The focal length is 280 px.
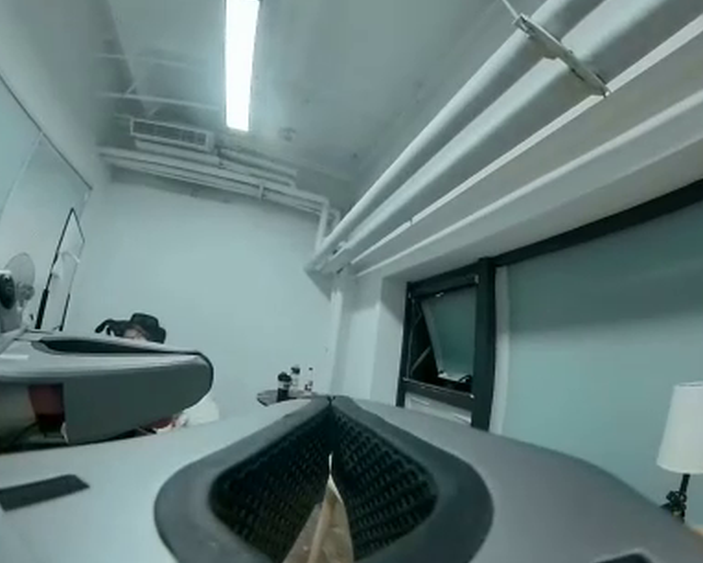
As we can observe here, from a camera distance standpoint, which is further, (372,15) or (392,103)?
(392,103)

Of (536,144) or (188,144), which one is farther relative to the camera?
(188,144)

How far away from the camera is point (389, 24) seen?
5.019 feet

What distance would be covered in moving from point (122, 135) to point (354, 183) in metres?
3.00

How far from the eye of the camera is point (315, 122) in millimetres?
2557

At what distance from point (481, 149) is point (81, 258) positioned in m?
3.91

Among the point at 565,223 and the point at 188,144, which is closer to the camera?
the point at 565,223

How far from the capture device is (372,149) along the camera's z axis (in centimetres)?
286.2

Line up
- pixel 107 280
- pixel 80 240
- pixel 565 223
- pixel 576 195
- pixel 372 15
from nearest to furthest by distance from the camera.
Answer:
pixel 576 195 < pixel 565 223 < pixel 372 15 < pixel 80 240 < pixel 107 280

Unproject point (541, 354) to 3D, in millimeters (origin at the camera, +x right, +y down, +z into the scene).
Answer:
(1015, 397, 1332)

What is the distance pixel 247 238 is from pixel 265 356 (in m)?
1.41

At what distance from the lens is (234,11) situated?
42.80 inches

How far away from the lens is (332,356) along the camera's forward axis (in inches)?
115.18

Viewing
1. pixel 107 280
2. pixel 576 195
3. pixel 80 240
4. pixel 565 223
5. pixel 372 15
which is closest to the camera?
pixel 576 195

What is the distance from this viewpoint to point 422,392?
2160 mm

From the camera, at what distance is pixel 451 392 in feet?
5.93

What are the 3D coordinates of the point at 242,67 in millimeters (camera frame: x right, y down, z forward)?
(-724, -1450, 1478)

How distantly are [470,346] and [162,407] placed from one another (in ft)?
7.35

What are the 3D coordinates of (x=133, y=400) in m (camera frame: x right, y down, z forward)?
(-0.097, 0.056, 0.100)

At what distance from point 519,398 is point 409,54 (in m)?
2.47

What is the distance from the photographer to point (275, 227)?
10.844 feet

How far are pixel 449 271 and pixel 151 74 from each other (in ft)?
11.11

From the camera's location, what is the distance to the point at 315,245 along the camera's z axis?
11.235ft
